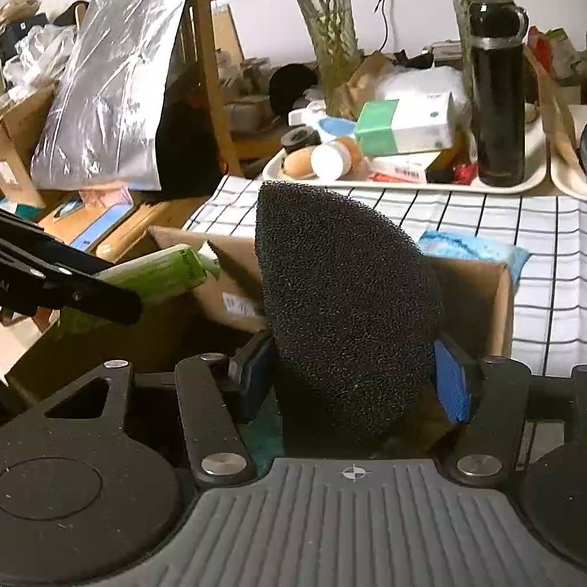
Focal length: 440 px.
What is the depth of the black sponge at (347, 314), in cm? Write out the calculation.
Real size ≈ 4.9 cm
Endpoints: (268, 327), (438, 301)
Apparent size = √((438 - 268)² + (327 - 301)²) = 172 px
Depth = focal length × real size / apparent size = 440 × 4.9 / 172 = 12.5 cm
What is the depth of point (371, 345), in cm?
11.9
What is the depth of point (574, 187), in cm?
50.1
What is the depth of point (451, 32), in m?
1.075
